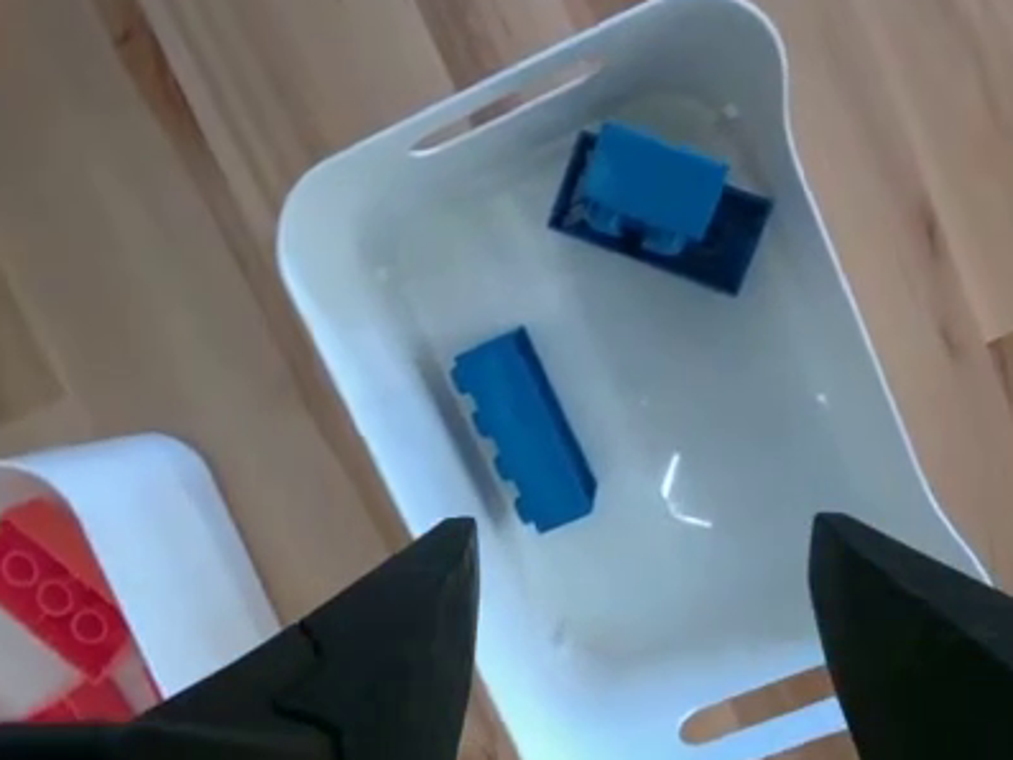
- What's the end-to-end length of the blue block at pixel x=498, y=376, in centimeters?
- About 6.3 cm
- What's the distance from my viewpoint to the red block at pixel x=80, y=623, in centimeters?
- About 29.8 cm
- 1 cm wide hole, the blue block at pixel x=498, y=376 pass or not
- No
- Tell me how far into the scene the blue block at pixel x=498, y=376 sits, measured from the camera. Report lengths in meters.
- About 0.262 m
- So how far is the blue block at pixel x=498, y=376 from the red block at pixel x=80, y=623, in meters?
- About 0.182 m
